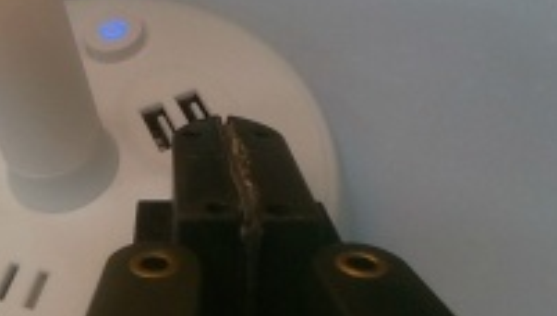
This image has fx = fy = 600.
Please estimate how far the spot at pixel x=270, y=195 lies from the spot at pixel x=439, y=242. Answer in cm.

~8.1 cm

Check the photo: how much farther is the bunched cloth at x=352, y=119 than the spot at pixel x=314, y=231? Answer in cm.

No bunched cloth in view, so I can't say.

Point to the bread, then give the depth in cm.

I can't tell, because I don't see any bread.

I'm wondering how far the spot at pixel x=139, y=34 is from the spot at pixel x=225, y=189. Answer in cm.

~7.5 cm

